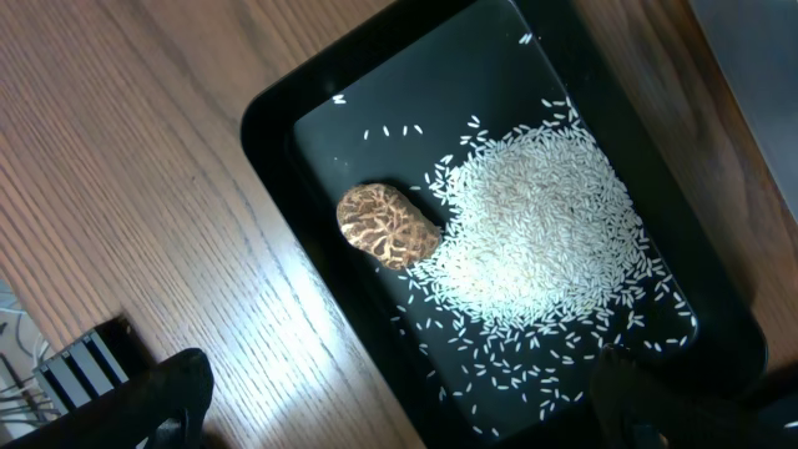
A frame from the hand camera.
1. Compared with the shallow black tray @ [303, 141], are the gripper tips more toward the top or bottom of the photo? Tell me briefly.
The gripper tips are closer to the bottom edge than the shallow black tray @ [303, 141].
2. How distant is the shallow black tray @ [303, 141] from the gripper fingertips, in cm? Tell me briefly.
19.6 cm from the fingertips.
